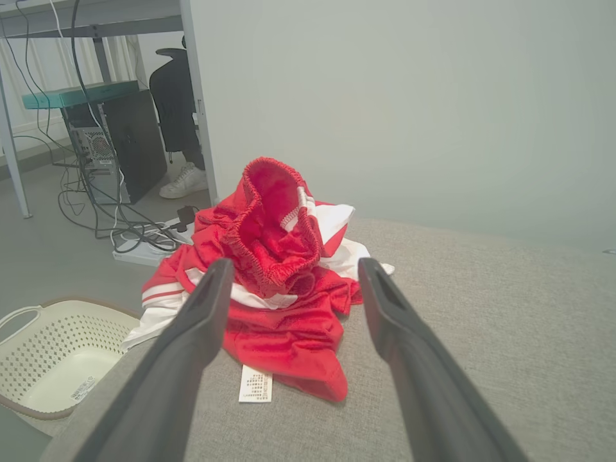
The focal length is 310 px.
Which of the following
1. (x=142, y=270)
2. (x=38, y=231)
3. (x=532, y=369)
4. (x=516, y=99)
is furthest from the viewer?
(x=38, y=231)

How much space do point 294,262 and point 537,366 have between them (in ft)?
0.70

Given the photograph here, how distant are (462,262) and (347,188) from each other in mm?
432

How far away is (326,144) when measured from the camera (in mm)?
750

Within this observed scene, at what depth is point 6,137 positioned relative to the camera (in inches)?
45.06

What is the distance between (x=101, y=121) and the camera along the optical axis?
113.3 centimetres

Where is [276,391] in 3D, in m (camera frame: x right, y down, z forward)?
(-0.024, 0.125, 0.238)

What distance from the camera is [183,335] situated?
75mm

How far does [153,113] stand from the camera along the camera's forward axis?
155.3cm

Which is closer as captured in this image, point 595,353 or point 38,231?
point 595,353

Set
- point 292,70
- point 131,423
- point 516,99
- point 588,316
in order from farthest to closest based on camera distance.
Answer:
point 292,70 > point 516,99 > point 588,316 > point 131,423

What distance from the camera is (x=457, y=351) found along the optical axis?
0.26 meters

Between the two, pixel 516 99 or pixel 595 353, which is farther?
pixel 516 99

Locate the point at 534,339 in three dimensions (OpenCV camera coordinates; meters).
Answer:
(0.200, 0.095, 0.273)

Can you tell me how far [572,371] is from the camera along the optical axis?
0.797 ft

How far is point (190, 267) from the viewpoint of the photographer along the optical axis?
308mm

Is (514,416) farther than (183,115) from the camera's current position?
No

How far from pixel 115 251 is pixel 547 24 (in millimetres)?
1339

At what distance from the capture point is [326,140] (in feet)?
2.44

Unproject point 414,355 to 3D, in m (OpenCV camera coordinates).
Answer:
(0.024, 0.028, 0.069)

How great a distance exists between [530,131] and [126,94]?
139.7cm

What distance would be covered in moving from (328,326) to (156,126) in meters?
1.66

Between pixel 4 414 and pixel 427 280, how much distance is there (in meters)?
0.88
